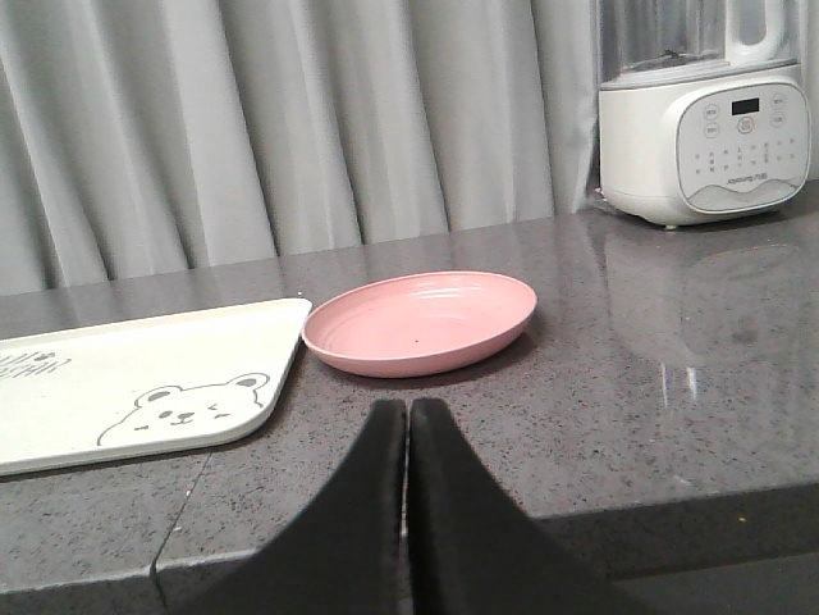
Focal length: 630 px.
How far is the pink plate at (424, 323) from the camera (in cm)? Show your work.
True span: about 18.9 cm
Edges: (306, 343), (533, 305)
Apparent span = sqrt((533 - 306)^2 + (343 - 305)^2) = 230 px
Depth = focal length * true span / apparent span = 630 * 18.9 / 230 = 51.8 cm
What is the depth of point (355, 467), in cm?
9.0
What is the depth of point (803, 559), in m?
0.328
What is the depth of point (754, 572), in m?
0.330
